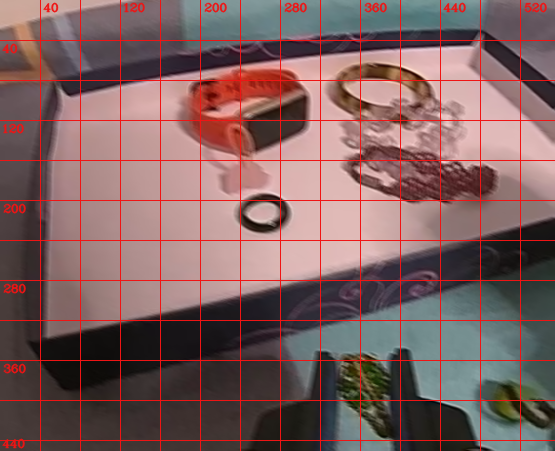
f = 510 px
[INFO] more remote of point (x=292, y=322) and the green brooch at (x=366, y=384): point (x=292, y=322)
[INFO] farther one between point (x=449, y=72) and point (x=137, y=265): point (x=449, y=72)
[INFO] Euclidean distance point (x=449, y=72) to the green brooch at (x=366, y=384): 281 millimeters
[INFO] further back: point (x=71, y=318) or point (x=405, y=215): point (x=405, y=215)
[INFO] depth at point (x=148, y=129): 278 millimeters
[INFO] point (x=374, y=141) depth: 263 millimeters
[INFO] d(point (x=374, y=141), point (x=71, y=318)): 173 millimeters
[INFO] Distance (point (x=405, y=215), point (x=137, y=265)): 123 millimeters
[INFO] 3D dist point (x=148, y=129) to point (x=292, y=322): 155 millimeters
